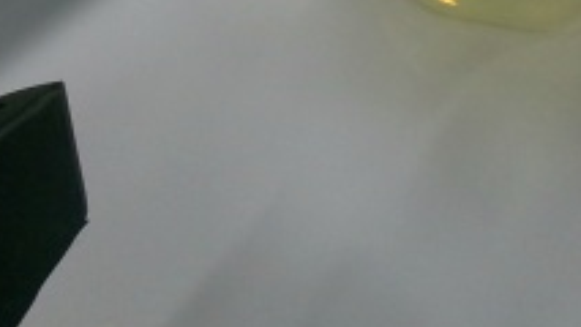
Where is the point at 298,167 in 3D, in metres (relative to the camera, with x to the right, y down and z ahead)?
(0.002, 0.001, 0.151)

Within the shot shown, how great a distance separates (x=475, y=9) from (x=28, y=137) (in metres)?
0.135

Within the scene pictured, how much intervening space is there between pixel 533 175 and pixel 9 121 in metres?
0.119

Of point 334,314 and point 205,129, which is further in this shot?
point 205,129

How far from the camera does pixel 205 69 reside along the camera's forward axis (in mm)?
166

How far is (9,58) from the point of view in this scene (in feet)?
0.562

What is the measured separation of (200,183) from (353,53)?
5.7cm

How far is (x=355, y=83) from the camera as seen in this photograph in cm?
16.2

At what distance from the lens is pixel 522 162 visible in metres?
0.148

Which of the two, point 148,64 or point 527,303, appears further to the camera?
point 148,64

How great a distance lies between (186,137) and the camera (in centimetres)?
15.7

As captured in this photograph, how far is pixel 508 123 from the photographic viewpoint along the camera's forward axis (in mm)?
154

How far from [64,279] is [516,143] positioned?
116mm

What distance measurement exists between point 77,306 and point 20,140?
6.7cm

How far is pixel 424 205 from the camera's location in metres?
0.144

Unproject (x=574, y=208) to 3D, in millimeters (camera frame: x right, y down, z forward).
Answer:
(69, 11, 142)

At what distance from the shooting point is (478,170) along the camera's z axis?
0.148m

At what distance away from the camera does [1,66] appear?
0.558ft

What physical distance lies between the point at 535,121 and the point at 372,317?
6.8 centimetres

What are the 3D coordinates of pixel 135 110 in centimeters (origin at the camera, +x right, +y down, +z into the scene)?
(-4.2, -1.5, 16.1)

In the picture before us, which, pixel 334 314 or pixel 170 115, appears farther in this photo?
pixel 170 115
